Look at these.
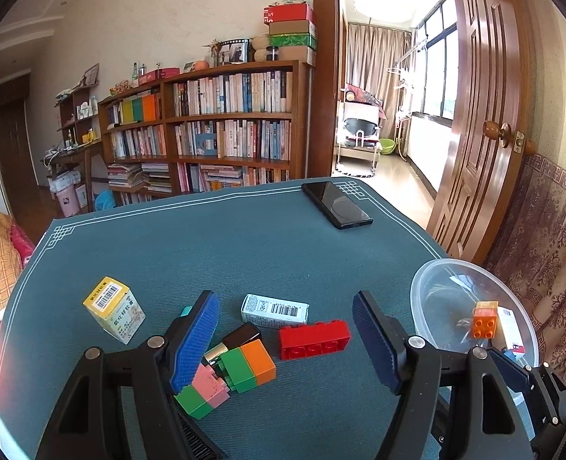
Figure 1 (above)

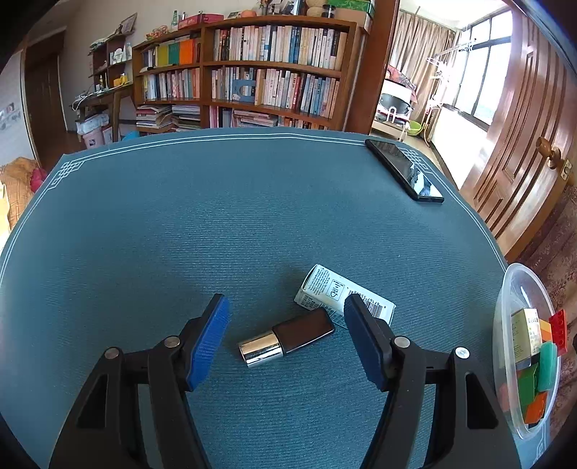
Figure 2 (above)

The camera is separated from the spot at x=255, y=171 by 25.5 cm.
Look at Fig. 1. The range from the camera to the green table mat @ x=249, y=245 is 34.3 cm.
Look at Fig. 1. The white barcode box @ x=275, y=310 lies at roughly 22.4 cm from the camera.
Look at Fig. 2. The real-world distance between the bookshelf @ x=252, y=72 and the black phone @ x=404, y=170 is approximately 104.3 cm.
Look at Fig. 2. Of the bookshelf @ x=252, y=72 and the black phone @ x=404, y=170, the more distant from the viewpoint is the bookshelf.
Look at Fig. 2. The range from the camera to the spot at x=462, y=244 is 21.9 cm.
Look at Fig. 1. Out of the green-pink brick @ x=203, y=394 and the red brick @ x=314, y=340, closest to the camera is the green-pink brick.
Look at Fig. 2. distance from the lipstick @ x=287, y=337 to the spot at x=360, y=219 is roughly 14.7 cm
